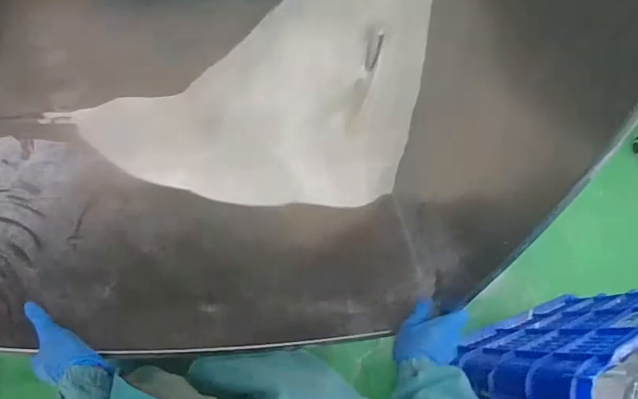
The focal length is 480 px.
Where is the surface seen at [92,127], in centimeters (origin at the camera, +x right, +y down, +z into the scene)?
(-36.6, -11.5, 71.1)

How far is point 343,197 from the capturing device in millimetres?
744

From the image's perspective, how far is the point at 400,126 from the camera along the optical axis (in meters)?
0.706

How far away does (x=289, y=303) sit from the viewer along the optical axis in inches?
24.14

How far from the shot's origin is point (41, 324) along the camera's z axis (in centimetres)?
49.6

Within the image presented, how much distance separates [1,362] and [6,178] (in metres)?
0.330

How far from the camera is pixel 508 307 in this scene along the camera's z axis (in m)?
1.137

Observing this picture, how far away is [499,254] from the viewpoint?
565 mm

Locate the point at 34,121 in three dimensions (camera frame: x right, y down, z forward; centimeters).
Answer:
(-47.0, -12.5, 68.9)

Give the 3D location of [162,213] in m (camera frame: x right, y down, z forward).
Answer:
(-0.220, 0.022, 0.650)

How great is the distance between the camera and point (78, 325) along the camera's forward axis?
1.675 feet

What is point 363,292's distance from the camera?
25.49 inches

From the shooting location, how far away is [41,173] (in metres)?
0.626
